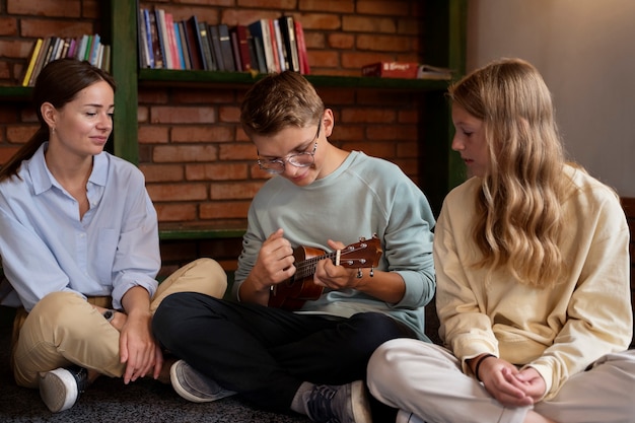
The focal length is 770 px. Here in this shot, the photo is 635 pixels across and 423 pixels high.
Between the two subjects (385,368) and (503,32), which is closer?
(385,368)

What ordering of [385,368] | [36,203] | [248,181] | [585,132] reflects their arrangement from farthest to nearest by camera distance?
[248,181], [585,132], [36,203], [385,368]

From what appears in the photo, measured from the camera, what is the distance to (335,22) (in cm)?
342

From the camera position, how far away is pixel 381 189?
1878 mm

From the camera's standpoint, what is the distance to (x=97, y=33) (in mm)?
3062

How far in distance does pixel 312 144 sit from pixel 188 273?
0.55 m

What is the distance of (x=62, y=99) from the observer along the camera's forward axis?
2.04 meters

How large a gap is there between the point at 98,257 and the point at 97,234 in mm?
61

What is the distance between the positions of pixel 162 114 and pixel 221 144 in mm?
278

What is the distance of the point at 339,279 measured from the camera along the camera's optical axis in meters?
1.69

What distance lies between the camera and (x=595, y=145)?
2.67 meters

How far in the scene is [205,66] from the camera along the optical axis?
2957mm

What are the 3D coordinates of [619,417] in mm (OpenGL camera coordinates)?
(551, -376, -1400)

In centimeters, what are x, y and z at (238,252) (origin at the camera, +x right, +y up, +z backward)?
(-34, -18, -332)

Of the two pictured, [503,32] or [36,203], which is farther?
[503,32]

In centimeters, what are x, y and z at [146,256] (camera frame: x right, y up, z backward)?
(-47, -12, -209)

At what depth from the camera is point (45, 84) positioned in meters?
2.07

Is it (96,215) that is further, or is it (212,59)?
(212,59)

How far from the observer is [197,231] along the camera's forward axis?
2.92 m

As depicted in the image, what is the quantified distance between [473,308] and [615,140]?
4.24 ft

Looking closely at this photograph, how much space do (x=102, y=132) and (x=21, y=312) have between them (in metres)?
0.53

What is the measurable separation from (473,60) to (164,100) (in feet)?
4.41

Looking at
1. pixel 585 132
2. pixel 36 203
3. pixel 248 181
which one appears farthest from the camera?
pixel 248 181
